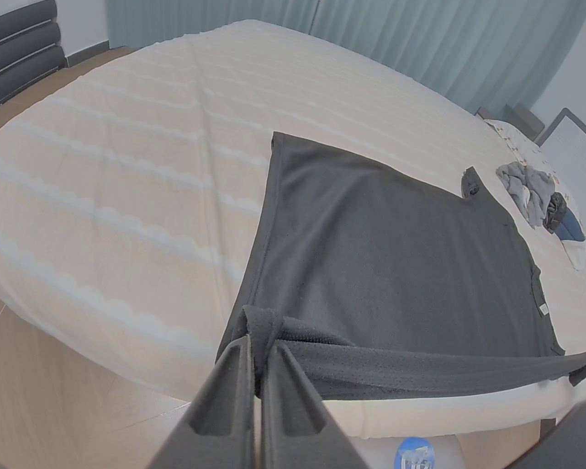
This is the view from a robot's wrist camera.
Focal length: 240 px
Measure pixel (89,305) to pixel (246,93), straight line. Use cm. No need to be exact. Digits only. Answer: 42
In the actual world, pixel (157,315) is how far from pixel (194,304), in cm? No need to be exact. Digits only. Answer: 3
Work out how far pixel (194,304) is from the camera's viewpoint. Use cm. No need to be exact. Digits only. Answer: 18
